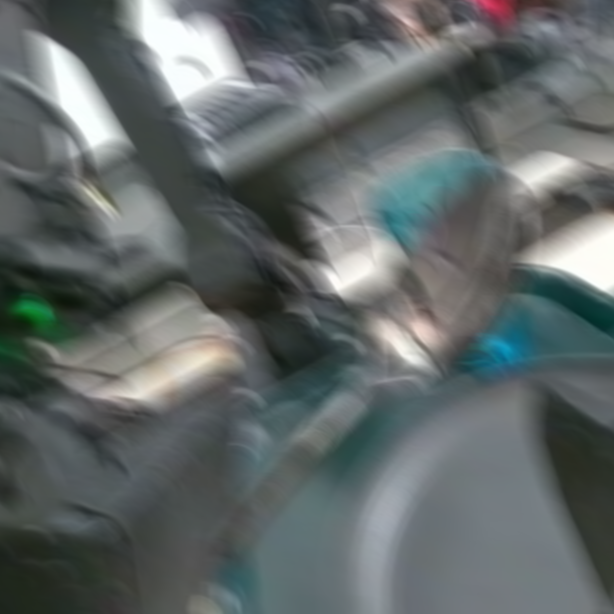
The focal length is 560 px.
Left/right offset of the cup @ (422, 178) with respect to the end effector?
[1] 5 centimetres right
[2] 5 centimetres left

1

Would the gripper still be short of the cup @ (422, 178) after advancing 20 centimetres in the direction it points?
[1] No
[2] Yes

2

